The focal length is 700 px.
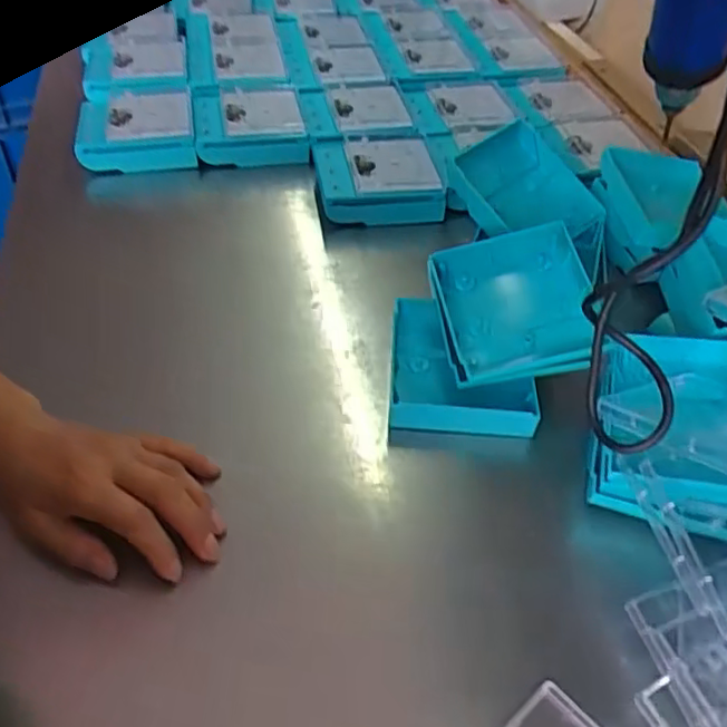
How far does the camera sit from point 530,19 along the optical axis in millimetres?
937

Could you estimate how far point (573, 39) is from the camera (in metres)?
0.92

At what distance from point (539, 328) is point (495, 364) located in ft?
0.16

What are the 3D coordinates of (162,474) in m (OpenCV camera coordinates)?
(-0.116, 0.064, 0.401)

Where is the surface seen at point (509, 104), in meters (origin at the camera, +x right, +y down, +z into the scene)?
(0.161, -0.286, 0.770)

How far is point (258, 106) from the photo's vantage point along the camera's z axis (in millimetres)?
727

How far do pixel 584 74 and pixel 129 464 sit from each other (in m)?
0.70

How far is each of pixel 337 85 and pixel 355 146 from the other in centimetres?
12.6

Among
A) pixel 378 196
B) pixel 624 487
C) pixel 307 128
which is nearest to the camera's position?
pixel 624 487

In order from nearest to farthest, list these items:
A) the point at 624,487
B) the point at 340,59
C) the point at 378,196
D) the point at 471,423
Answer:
the point at 624,487 < the point at 471,423 < the point at 378,196 < the point at 340,59

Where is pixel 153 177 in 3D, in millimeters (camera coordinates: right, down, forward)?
(-204, -180, 676)

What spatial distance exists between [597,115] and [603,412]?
458 mm

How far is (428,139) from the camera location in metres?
0.70

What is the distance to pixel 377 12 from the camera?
0.90m

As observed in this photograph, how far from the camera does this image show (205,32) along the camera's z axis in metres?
0.85

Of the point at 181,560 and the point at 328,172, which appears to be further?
the point at 328,172

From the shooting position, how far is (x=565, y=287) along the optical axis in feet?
1.68

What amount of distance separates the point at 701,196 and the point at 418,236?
344 mm

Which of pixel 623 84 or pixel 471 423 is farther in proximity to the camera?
pixel 623 84

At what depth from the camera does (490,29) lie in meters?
0.96

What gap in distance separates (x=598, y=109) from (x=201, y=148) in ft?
1.39

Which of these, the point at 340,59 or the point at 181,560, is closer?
the point at 181,560

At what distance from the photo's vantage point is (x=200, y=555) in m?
0.40
